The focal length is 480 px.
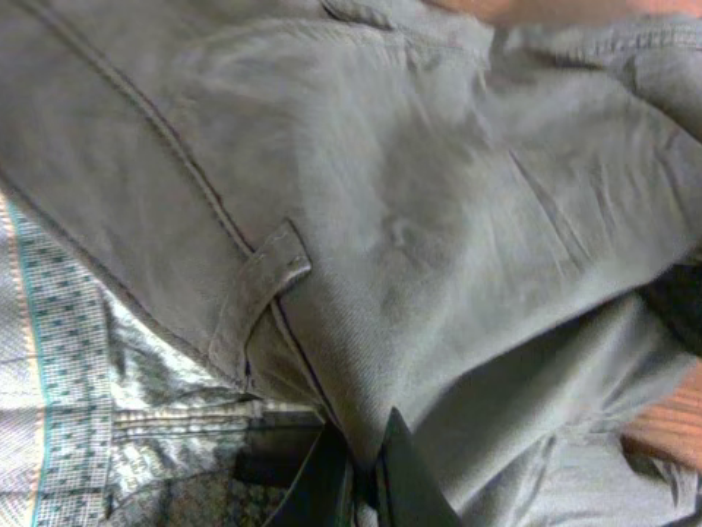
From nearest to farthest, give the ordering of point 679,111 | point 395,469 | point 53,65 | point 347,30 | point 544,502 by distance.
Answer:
point 395,469 < point 53,65 < point 347,30 < point 544,502 < point 679,111

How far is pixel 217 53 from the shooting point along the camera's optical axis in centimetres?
21.0

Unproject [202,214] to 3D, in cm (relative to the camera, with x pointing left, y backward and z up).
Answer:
(6.1, -19.8, 2.0)

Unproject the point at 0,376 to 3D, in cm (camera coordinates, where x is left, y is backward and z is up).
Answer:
(14.2, -19.7, -4.6)

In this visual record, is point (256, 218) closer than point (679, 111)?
Yes

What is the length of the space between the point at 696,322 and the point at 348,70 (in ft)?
0.901

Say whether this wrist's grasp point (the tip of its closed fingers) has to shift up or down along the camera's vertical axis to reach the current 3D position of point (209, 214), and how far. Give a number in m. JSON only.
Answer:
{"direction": "up", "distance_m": 0.054}

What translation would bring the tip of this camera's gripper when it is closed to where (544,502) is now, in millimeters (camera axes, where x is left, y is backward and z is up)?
(-121, -203, -120)

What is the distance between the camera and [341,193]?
0.713 feet

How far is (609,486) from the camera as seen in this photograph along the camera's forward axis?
321mm

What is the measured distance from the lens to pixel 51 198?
0.188 m

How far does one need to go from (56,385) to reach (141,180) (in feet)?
0.307

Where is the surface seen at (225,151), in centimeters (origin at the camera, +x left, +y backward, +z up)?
(5.2, -20.2, 4.7)

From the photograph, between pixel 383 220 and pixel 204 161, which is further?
pixel 383 220

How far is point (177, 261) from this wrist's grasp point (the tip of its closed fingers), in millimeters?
129

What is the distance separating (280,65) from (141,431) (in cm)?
17.3

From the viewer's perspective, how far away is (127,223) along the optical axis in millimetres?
194

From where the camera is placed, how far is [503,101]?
298 mm

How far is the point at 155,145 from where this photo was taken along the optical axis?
0.195 meters

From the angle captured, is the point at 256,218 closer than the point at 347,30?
Yes

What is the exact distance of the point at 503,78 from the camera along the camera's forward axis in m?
0.300

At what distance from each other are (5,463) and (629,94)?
0.420 meters

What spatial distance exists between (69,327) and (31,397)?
33mm

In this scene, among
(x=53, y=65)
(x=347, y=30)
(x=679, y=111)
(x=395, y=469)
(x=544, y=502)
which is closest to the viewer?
(x=395, y=469)

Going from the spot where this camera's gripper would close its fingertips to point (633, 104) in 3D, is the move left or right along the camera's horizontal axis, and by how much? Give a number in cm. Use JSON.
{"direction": "right", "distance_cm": 20.3}

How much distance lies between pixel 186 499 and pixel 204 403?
41mm

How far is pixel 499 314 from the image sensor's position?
0.258 metres
